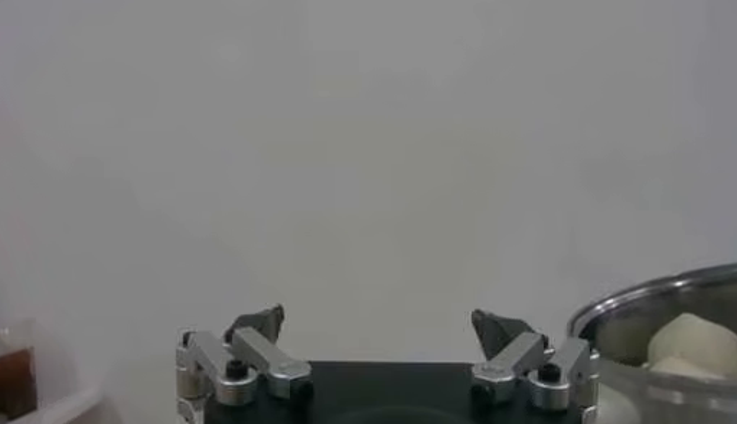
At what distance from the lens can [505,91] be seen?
2.253 feet

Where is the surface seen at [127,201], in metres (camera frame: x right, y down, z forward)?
(-0.366, -0.017, 0.712)

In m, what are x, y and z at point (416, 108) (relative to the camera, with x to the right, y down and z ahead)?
(0.069, -0.151, 0.692)

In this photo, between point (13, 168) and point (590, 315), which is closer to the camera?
point (590, 315)

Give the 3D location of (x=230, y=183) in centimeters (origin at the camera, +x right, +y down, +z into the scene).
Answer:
(-20.7, -4.2, 70.5)

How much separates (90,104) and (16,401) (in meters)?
0.44

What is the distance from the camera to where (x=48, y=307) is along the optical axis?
0.72 metres

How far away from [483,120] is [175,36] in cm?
48.0

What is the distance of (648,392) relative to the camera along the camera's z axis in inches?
11.48

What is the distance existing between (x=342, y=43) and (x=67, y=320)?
593mm

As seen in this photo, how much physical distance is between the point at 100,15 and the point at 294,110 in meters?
0.34

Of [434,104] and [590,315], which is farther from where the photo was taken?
[434,104]

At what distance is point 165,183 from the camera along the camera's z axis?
710 millimetres

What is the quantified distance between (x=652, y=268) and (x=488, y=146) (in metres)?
0.29

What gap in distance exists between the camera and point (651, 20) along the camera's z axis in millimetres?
681

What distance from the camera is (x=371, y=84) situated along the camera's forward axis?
0.69 metres

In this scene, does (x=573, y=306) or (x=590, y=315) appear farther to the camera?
(x=573, y=306)

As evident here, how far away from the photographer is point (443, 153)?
69.1 cm

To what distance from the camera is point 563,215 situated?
68.5 cm

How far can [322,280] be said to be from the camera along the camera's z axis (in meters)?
0.70

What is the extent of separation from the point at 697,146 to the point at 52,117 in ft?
3.16
